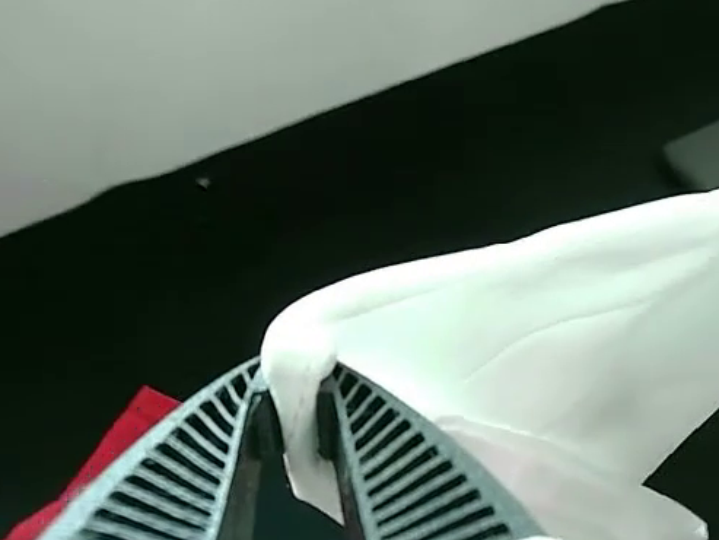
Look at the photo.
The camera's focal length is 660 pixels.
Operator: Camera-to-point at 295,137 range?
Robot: 54.9 cm
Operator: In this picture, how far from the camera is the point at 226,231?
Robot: 52.8 cm
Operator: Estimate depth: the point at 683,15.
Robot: 57.5 cm
